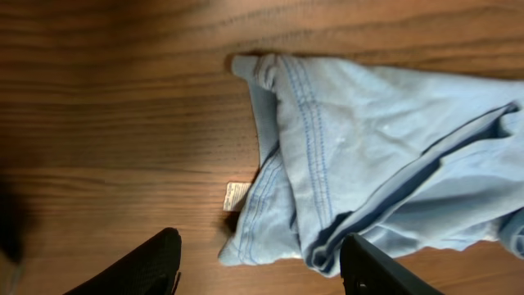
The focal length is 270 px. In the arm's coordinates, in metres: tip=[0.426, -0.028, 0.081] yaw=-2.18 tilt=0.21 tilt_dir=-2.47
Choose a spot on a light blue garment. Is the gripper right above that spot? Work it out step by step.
Light blue garment: at (391, 142)
Going straight down, the gripper lands at: (233, 127)
Offset right in the image ≈ 0.121 m
Offset up in the image ≈ -0.020 m
Image right, in the arm's axes = (cos(yaw), sin(yaw)) = (cos(-2.18), sin(-2.18)) = (-0.572, -0.820)
Image up, in the arm's axes = (-sin(yaw), cos(yaw)) = (0.820, -0.572)
Move = offset right × image right + offset up × image up = 0.121 × (-0.572, -0.820) + (-0.020) × (0.820, -0.572) = (-0.086, -0.088) m
Goal = tip + move = (0.426, -0.028) + (-0.086, -0.088) = (0.340, -0.116) m
Distance to move = √((-0.086)² + (-0.088)²) = 0.123 m
Lined up (within 0.02 m)? 0.123 ≥ 0.02, so no
